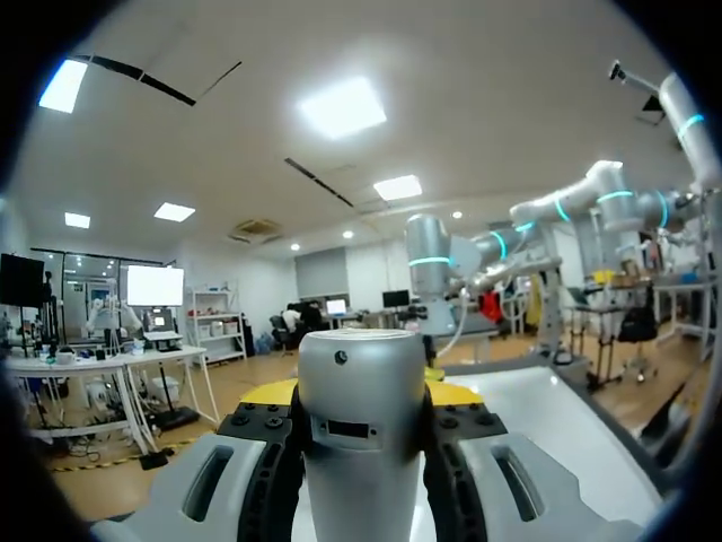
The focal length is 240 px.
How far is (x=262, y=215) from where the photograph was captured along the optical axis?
3.65m

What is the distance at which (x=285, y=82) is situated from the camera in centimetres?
128.6

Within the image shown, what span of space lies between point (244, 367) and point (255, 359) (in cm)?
57.9

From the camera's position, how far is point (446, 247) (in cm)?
55.1

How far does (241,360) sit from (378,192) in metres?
4.06

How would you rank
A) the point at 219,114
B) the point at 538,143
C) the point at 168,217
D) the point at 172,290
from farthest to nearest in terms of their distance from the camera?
the point at 168,217 → the point at 538,143 → the point at 172,290 → the point at 219,114

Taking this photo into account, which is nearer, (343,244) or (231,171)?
(231,171)

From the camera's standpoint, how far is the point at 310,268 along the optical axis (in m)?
5.69

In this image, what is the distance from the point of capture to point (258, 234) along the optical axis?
446.9cm

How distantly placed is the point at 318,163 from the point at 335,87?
46.64 inches

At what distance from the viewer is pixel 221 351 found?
4061mm

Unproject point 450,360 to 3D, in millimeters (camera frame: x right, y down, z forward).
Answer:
(1142, 1107, 2985)

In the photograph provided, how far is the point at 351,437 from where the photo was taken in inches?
2.71

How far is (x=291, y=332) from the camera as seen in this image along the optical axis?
5130 mm

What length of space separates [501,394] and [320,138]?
8.105 feet

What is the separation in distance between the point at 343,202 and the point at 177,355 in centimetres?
314.5

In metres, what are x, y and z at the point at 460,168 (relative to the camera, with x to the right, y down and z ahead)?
(1.288, -1.513, 2.848)

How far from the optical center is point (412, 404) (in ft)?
0.24

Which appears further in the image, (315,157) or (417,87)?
(315,157)

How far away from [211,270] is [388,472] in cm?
532.8

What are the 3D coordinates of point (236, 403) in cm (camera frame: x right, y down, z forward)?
(-146.2, 139.5, 213.3)

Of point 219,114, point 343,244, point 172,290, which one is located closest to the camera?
point 219,114

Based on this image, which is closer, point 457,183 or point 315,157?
point 315,157
